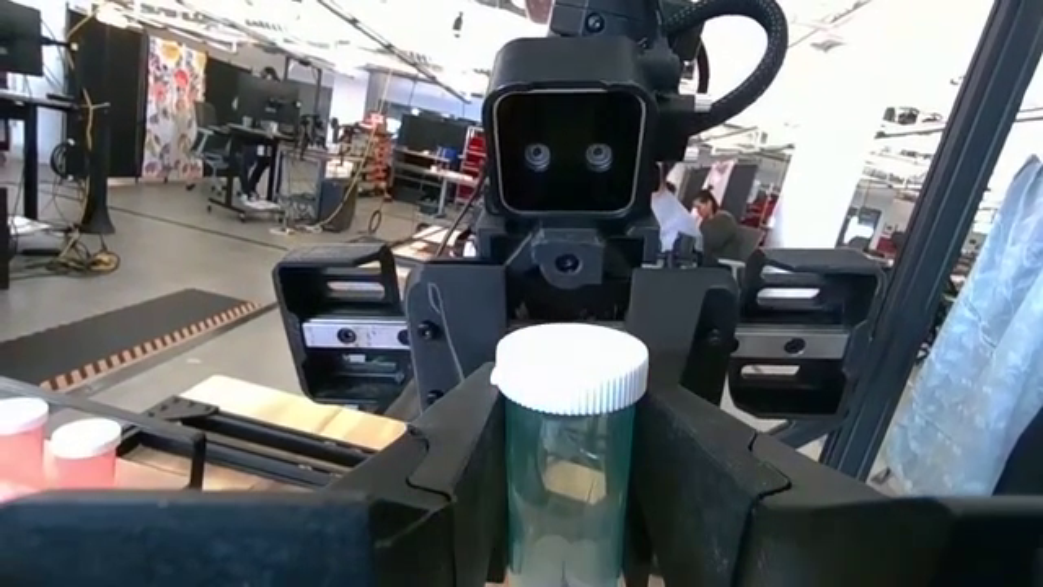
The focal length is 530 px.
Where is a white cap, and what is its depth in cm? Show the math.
Location: (571, 372)
Endpoints: (494, 369), (647, 369)
Apparent size = 647 - 494 = 153 px
Physical size: about 2.6 cm
Distance from the camera = focal length * physical size / apparent size = 530 * 2.6 / 153 = 9.0 cm
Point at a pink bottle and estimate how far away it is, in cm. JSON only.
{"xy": [85, 441], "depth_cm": 26.1}
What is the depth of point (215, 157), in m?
5.47
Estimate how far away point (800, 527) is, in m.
0.05
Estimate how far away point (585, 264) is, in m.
0.16
